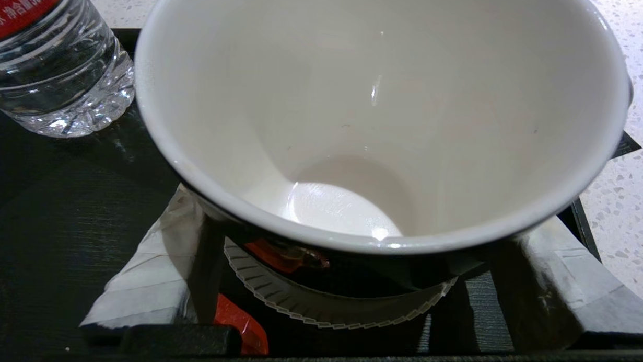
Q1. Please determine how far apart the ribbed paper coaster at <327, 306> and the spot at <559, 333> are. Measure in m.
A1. Somewhere around 0.075 m.

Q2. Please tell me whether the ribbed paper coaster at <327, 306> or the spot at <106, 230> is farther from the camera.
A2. The spot at <106, 230> is farther.

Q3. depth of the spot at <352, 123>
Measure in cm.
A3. I'd estimate 13.3 cm.

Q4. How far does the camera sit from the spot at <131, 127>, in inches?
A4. The camera is 7.2 in from the spot at <131, 127>.

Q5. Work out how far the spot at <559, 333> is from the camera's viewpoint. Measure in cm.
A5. Somewhere near 6.6 cm.

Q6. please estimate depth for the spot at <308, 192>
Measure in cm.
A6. 13.6 cm.

